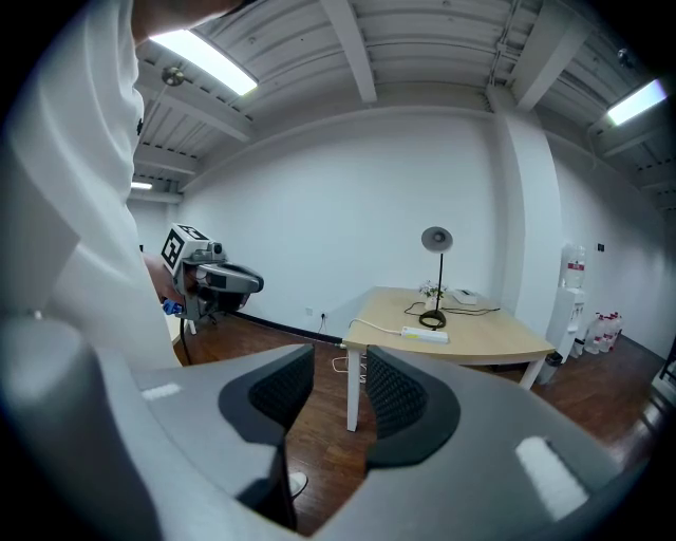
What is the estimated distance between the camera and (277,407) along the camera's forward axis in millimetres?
63

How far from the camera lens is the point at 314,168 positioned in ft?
4.791

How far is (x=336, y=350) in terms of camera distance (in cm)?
167.6

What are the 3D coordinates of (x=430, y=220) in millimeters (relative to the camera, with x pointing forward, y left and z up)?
(1191, -745, 399)

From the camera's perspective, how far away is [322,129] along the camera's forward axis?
135.6cm

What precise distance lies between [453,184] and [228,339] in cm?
293.6

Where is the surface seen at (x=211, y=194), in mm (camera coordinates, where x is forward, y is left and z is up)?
(2092, 2129, 1220)

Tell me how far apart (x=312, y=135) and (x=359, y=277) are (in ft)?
5.185

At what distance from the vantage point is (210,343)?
157.4 cm

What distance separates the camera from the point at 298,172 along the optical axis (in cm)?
152.4

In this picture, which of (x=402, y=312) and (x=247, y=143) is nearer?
(x=402, y=312)

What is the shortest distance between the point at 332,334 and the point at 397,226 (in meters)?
1.331

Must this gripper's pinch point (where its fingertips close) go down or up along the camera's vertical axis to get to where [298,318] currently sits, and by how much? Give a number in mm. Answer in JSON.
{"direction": "down", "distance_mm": 560}

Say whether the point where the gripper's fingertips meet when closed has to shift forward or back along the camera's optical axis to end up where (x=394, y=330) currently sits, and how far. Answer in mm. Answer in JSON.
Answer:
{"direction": "forward", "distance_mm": 589}

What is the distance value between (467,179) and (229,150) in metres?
3.052

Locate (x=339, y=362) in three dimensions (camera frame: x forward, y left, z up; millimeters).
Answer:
(1473, 7, -952)

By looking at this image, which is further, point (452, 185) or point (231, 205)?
point (231, 205)

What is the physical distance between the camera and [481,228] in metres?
1.038

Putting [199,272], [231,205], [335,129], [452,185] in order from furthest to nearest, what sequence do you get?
[231,205] → [335,129] → [452,185] → [199,272]

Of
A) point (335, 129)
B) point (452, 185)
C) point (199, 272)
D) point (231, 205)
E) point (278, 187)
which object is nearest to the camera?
point (199, 272)

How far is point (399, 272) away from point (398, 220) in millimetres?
449

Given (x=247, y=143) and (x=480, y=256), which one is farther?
(x=247, y=143)

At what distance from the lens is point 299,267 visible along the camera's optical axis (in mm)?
1715

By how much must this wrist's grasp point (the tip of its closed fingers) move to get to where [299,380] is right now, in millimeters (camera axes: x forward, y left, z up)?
(-27, 16, -12)

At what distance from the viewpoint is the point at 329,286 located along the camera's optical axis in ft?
5.348

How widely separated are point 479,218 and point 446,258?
44.0cm

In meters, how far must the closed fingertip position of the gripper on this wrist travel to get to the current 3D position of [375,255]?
1.352
